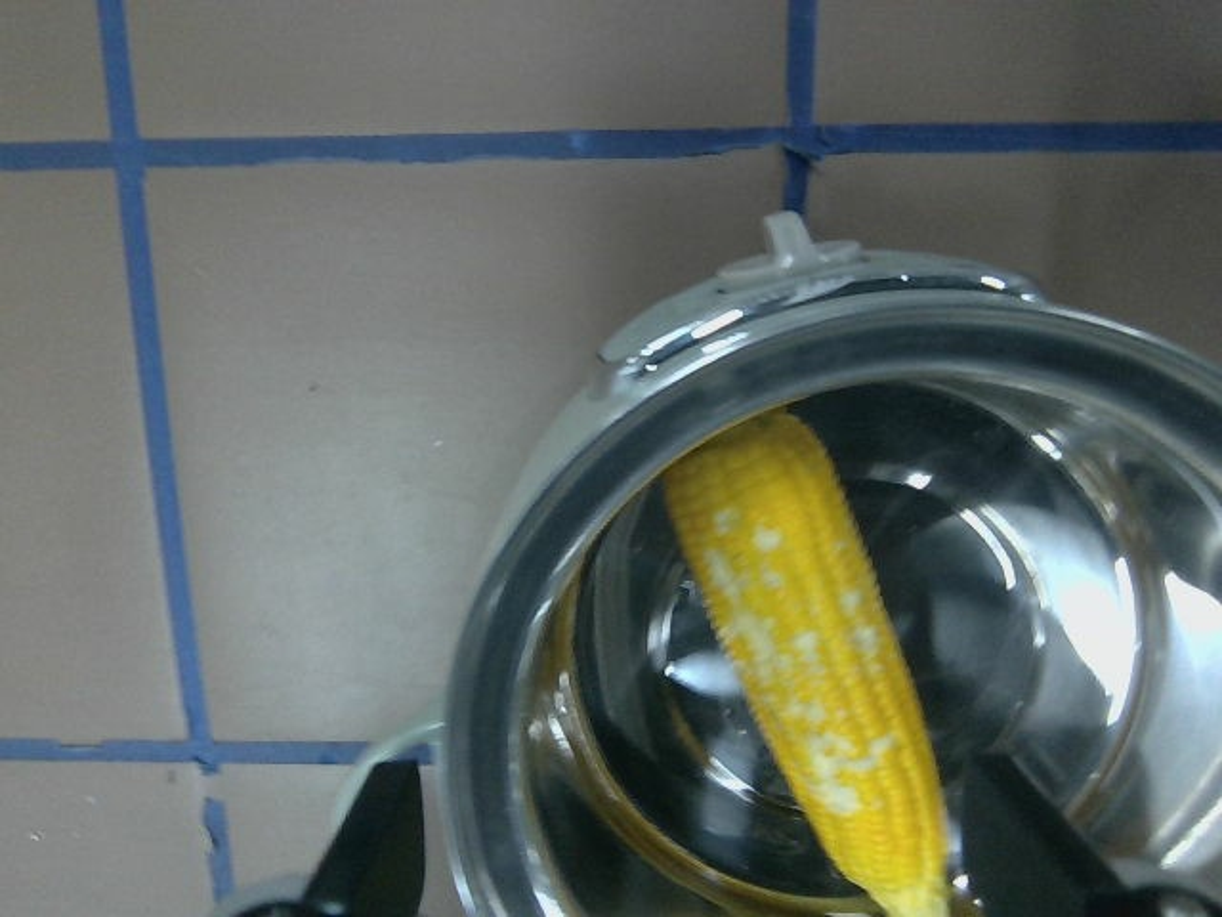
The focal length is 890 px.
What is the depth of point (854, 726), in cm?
25.8
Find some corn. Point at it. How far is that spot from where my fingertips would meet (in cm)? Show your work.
Where the fingertips would meet: pixel (684, 779), depth ≈ 16.0 cm
Corn: pixel (770, 543), depth ≈ 24.9 cm
Ahead = object depth − fingertip depth = 24.9 − 16.0 = 8.9 cm
Right of the fingertips ≈ 3.1 cm
Down from the fingertips ≈ -3.5 cm
Total distance = √(ahead² + right² + down²) = √(8.9² + 3.1² + (-3.5)²) = 10.1 cm
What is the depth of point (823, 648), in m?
0.254
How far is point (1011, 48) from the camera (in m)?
0.307
